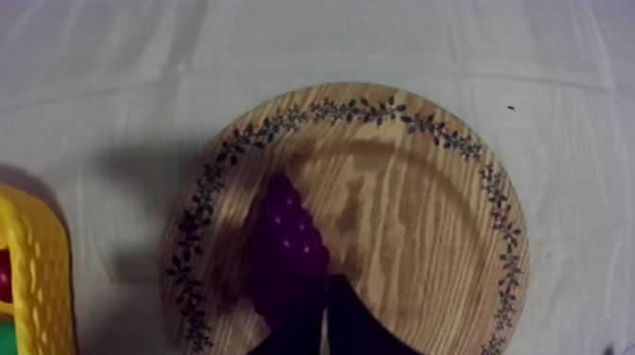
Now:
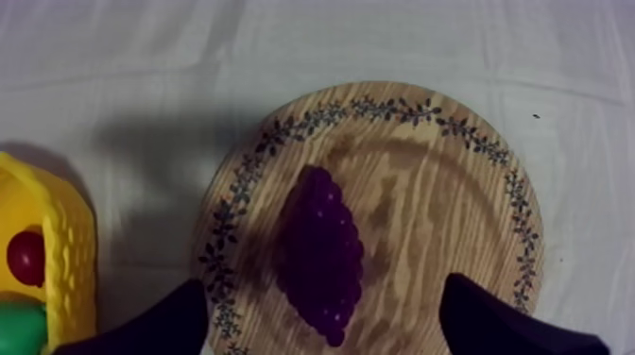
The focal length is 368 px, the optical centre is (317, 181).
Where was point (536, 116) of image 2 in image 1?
[511, 108]
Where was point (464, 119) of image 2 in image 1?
[431, 115]
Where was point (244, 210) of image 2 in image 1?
[208, 220]
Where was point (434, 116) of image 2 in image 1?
[398, 114]
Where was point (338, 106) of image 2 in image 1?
[298, 110]
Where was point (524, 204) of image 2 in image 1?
[503, 199]
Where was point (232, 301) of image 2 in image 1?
[202, 313]
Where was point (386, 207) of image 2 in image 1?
[354, 210]
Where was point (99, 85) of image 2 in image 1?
[69, 105]
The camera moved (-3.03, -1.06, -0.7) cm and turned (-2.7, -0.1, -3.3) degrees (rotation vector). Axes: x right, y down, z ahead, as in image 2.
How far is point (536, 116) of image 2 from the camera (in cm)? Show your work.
Same point in image 1: (511, 108)
Lens distortion: too large to triangulate
Depth by eye ≈ 34.1 cm
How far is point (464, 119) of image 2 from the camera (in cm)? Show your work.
Same point in image 1: (431, 115)
Lens distortion: too large to triangulate
Depth by eye ≈ 32.3 cm
